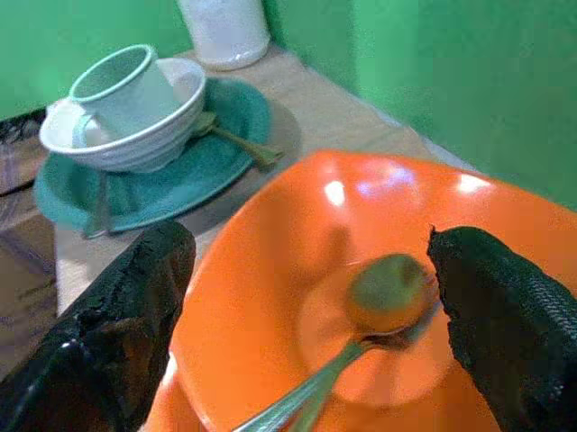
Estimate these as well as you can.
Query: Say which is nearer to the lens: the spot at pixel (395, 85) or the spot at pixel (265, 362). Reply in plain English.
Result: The spot at pixel (265, 362).
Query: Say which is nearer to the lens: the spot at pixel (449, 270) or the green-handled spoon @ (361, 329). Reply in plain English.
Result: The spot at pixel (449, 270).
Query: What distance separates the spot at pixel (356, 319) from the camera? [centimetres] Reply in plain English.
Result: The spot at pixel (356, 319) sits about 20.3 cm away.
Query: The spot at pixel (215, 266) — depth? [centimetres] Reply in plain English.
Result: 19.4 cm.
